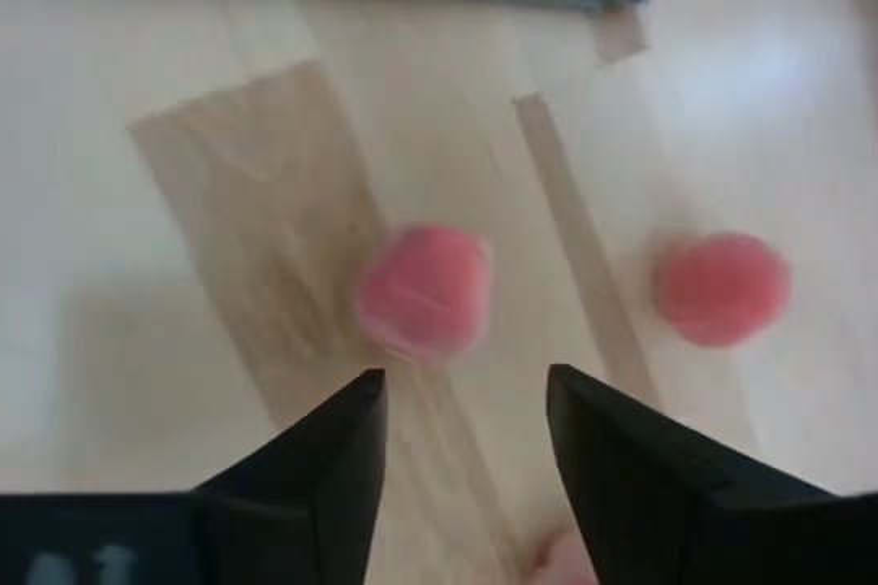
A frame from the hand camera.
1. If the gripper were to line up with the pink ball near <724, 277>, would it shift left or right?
Right, no doubt.
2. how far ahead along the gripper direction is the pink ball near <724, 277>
0.040 meters from the fingertips.
